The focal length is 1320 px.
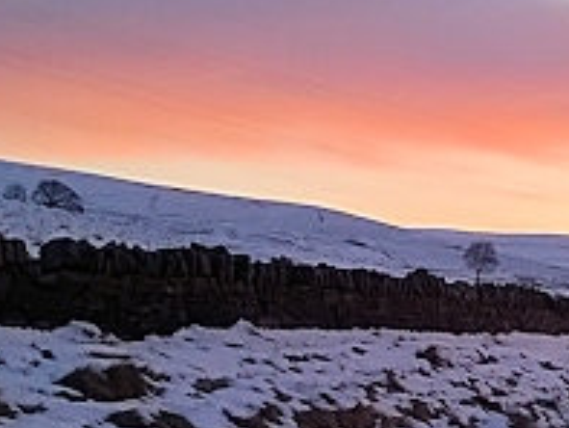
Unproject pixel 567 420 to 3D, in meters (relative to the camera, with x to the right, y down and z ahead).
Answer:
(4.60, 3.36, 21.02)

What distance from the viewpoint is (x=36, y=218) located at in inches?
1812

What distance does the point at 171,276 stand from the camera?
17.4 m

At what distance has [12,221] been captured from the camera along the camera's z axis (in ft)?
136

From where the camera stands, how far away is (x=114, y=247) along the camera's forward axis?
16.6 meters

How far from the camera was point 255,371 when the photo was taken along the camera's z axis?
53.5ft

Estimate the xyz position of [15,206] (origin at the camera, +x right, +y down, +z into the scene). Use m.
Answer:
(-10.22, -0.19, 53.00)

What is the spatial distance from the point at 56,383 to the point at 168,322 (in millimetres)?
3880

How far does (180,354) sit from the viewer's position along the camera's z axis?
1601 centimetres

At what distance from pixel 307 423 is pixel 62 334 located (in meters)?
2.91

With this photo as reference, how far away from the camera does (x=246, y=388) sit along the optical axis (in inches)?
608

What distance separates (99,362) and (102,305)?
187cm

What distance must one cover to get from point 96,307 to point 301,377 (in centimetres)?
273

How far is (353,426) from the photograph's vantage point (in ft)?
52.5

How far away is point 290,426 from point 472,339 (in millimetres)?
10619

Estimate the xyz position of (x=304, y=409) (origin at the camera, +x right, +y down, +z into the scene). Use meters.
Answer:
(0.23, 2.30, 15.55)

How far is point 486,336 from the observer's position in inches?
1039
